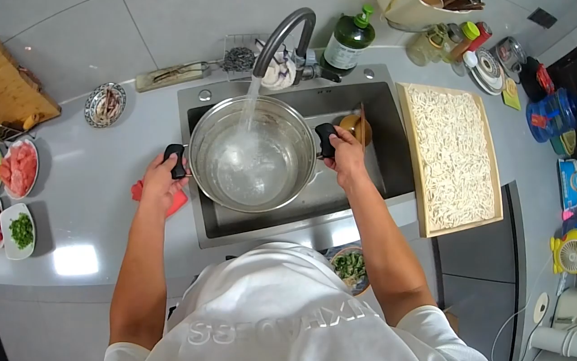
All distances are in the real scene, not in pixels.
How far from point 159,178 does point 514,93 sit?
1350 mm

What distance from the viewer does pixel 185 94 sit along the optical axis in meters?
0.72

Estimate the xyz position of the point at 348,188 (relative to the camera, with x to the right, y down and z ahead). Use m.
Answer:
(0.116, 0.016, 0.530)

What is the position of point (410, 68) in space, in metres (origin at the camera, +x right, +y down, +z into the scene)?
(0.520, -0.456, 1.007)

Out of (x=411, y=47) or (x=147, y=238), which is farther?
(x=411, y=47)

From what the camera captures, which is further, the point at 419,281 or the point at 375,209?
the point at 375,209

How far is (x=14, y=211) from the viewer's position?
1.657 ft

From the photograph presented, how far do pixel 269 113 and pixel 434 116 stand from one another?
543mm

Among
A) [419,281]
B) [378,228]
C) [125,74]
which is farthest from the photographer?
[125,74]

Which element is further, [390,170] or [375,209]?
[390,170]

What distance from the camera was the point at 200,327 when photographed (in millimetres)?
296

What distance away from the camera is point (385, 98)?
2.728ft

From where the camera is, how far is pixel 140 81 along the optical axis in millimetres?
678

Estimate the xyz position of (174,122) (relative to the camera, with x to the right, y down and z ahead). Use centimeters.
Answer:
(-31.1, -15.9, 70.4)

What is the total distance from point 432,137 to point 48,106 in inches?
45.51

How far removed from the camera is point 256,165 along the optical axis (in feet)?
2.30

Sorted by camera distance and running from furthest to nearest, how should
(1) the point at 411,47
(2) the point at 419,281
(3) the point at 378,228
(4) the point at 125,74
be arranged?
(1) the point at 411,47 → (4) the point at 125,74 → (3) the point at 378,228 → (2) the point at 419,281

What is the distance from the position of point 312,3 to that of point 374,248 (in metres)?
0.58

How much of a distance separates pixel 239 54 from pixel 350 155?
35.6 centimetres

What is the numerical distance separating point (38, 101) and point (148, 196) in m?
0.48

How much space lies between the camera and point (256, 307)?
351 mm

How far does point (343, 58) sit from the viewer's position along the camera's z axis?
2.263ft

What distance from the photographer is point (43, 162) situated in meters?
0.58
